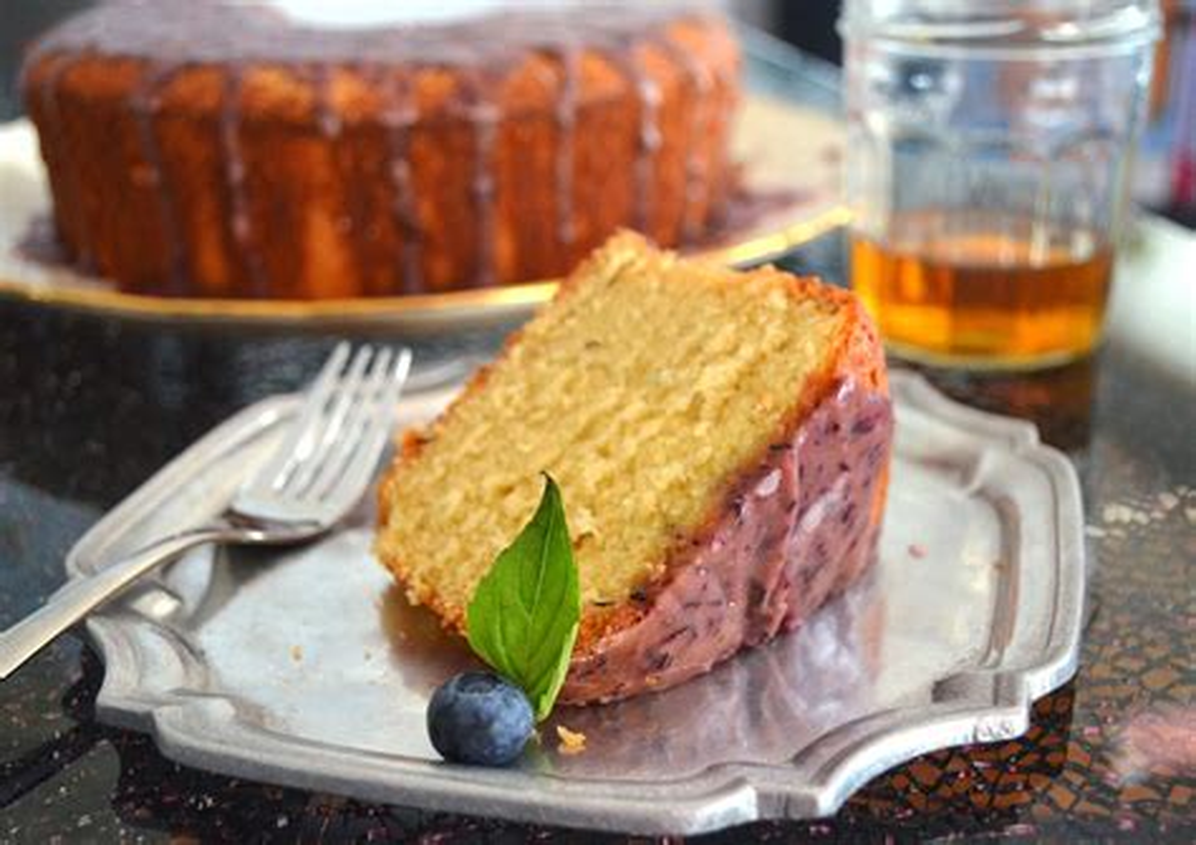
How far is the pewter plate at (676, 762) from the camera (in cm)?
39.4
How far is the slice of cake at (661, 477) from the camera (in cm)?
41.5
